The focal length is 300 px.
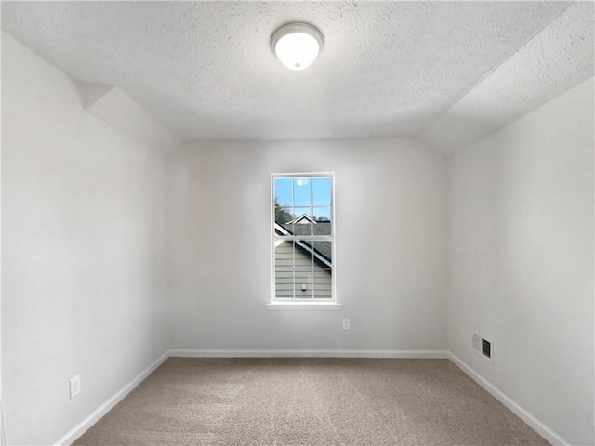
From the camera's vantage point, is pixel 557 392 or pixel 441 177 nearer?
pixel 557 392

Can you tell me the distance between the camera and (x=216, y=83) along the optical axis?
6.77 ft

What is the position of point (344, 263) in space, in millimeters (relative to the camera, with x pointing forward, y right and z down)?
(3328, 522, 449)

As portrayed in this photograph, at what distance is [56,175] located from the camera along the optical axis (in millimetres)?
1863

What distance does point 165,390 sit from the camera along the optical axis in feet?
8.55

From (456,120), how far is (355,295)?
6.47ft

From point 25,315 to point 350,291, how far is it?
2.68 metres

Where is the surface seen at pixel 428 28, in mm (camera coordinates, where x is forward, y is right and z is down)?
(1496, 652, -973)

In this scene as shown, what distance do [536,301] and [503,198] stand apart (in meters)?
0.81

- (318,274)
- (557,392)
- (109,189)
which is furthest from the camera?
(318,274)

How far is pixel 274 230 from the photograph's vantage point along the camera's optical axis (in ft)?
11.2

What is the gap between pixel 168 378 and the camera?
283cm

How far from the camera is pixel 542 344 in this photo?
200 cm

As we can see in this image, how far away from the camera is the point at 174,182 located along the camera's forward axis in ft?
11.1

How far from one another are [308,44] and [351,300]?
2.57 meters

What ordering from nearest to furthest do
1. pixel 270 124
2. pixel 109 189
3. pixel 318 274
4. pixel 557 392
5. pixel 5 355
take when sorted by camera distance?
pixel 5 355
pixel 557 392
pixel 109 189
pixel 270 124
pixel 318 274

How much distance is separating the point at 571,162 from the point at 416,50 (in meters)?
1.16

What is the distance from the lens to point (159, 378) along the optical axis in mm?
2836

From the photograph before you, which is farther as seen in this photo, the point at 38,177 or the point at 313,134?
the point at 313,134

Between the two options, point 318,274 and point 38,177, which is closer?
point 38,177

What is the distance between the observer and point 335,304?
130 inches

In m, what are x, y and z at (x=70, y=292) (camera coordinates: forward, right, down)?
(1.96, -1.49, 0.45)

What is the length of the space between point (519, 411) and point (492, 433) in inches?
13.7
